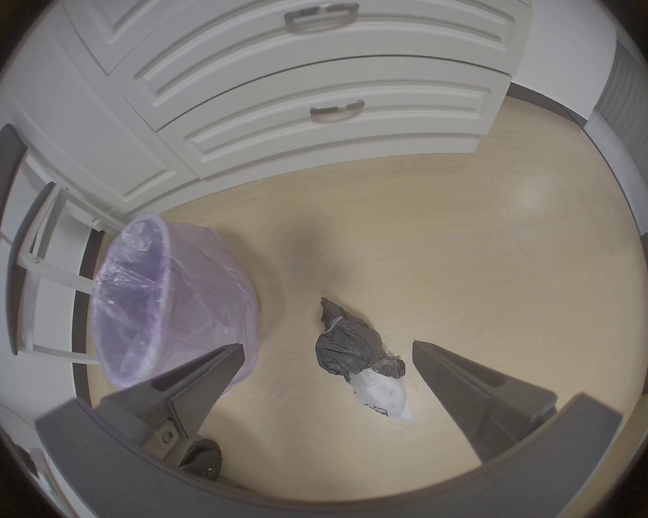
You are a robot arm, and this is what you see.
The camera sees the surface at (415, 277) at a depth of 34 cm.
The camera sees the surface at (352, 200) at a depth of 42 cm.
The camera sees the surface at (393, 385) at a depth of 22 cm.
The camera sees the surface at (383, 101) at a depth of 28 cm.
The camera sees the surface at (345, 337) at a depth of 23 cm.
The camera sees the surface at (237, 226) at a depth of 46 cm.
